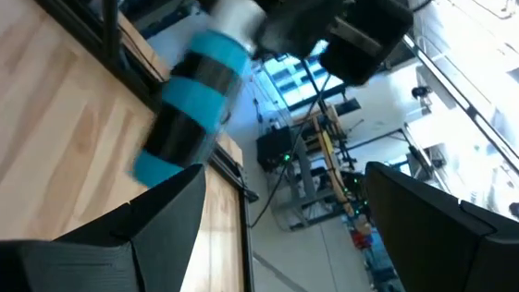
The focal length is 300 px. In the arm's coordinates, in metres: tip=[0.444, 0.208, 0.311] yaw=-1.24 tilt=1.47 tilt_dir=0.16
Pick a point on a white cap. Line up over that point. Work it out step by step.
White cap: pixel (238, 14)
Going straight down, the gripper lands: below the picture
Error right in the picture ~ -0.049 m
Error up in the picture ~ 0.062 m
Picture right, in the arm's axes = (cos(yaw), sin(yaw)) = (cos(-1.24), sin(-1.24)) = (0.325, -0.946)
Picture up, in the arm's axes = (-sin(yaw), cos(yaw)) = (0.946, 0.325)
Move = error right * picture right + error up * picture up = -0.049 * (0.325, -0.946) + 0.062 * (0.946, 0.325) = (0.043, 0.067) m
New position = tip + move = (0.444, 0.208) + (0.043, 0.067) = (0.487, 0.275) m
Length of the move = sqrt(0.043**2 + 0.067**2) = 0.080 m
Lined up already (within 0.02 m)? 0.080 >= 0.02, so no
